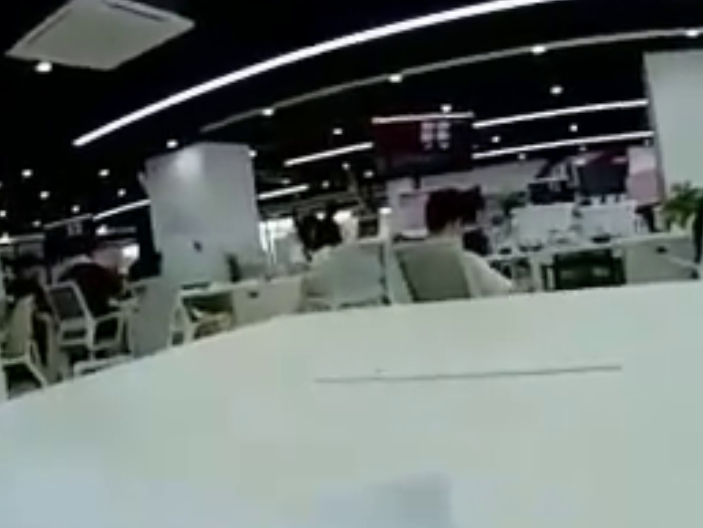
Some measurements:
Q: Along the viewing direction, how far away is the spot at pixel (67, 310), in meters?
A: 3.98 m
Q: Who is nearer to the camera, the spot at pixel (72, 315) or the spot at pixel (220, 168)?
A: the spot at pixel (72, 315)
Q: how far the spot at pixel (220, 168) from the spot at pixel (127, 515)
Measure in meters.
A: 5.65 m
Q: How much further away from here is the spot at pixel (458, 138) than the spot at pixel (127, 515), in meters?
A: 2.93 m
